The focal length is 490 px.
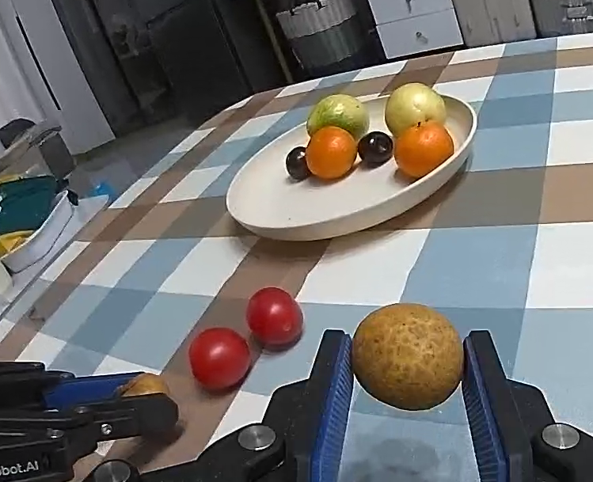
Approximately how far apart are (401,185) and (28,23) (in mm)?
4168

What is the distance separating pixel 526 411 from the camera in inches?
3.03

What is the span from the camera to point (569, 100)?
1.175ft

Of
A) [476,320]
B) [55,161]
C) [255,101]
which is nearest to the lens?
[476,320]

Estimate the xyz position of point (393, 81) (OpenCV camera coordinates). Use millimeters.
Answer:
(113, -195, 565)

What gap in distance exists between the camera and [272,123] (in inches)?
23.65

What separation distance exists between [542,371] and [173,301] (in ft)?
0.844

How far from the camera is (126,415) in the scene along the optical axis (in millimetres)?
188

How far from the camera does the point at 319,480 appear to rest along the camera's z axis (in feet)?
0.227

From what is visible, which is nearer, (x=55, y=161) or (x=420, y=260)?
(x=420, y=260)

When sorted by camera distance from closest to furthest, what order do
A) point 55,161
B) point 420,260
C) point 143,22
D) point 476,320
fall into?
point 476,320
point 420,260
point 55,161
point 143,22

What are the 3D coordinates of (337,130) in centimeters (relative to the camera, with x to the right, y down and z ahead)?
(3.2, -8.8, 38.4)

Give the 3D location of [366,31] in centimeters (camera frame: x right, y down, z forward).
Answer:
(33.9, -111.7, 240.6)

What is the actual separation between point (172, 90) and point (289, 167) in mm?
3036

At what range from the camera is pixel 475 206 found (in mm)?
293

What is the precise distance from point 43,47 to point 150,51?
3.656ft

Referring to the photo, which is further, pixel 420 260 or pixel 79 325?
pixel 79 325

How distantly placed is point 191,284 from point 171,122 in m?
3.503

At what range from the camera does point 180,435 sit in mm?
240

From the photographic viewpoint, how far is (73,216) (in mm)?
1048

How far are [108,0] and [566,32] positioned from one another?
3.101 metres

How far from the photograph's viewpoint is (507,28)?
6.238 feet
